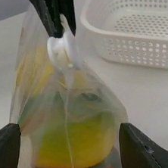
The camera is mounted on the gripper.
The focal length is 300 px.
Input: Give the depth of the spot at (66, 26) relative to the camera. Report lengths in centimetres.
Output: Around 16.1 cm
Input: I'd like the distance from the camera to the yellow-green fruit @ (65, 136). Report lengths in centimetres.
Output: Around 16.7 cm
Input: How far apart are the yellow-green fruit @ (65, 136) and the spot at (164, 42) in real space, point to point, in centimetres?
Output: Around 36.6 cm
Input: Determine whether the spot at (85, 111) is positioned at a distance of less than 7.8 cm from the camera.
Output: No
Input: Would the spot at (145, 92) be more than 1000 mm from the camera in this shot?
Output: No
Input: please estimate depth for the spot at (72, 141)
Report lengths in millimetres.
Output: Around 169 mm
